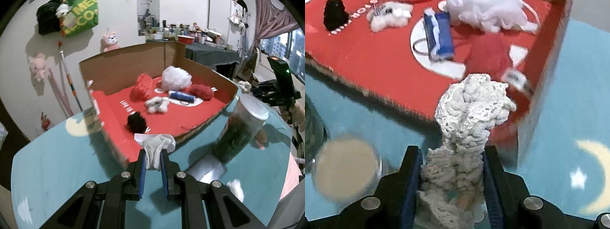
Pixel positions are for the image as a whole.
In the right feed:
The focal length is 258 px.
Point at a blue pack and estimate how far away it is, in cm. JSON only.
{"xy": [439, 35], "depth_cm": 27.0}
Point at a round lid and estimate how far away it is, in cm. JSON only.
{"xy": [347, 171], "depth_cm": 11.7}
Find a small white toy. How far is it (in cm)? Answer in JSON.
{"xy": [389, 16], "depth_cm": 30.2}
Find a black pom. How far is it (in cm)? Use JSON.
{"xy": [336, 14], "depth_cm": 31.2}
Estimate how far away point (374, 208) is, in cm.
7.3
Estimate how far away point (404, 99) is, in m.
0.238
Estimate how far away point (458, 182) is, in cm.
10.6
